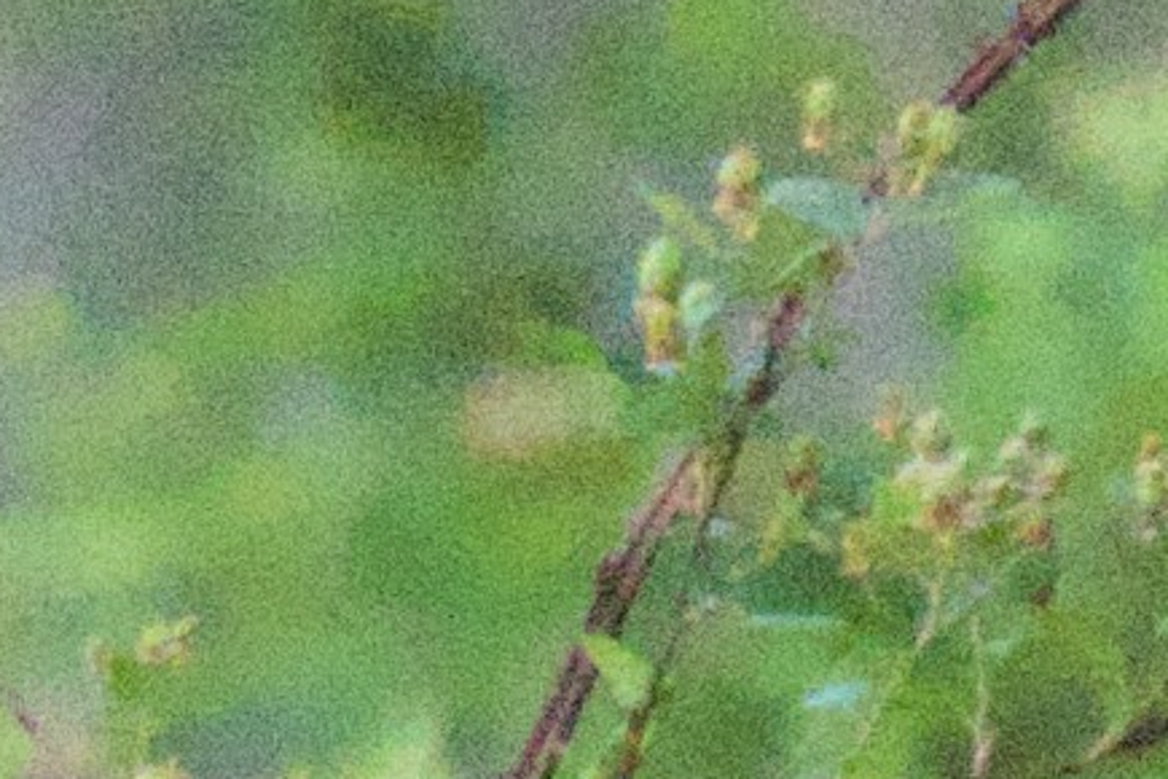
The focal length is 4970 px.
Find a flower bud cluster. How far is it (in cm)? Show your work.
Location: (959, 487)
Endpoints: (820, 463), (1067, 476)
Apparent size = √((1067 − 820)² + (476 − 463)²) = 247 px
Actual size ≈ 7.4 cm
Distance = focal length × actual size / apparent size = 4970 × 7.4 / 247 = 148.9 cm
